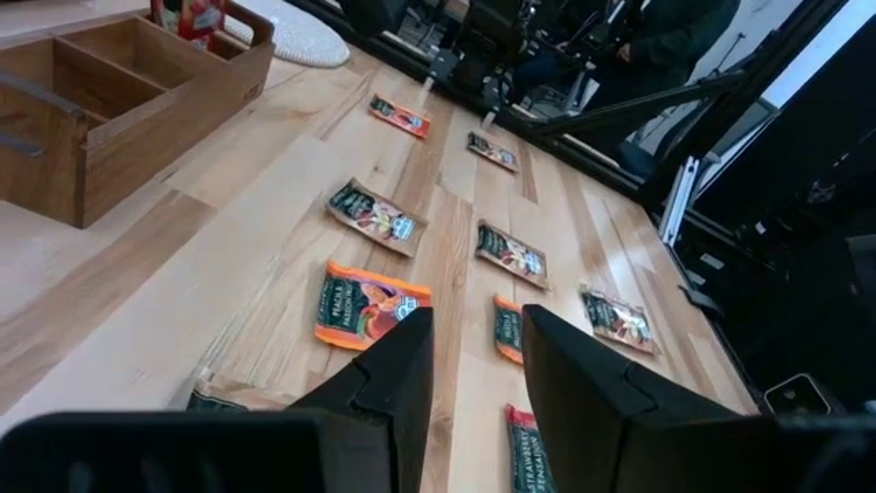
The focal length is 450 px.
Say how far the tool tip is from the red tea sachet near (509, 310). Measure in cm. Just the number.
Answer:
24.1
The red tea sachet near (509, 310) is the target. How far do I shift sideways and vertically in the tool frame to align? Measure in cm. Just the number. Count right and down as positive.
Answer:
[4.2, 10.5]
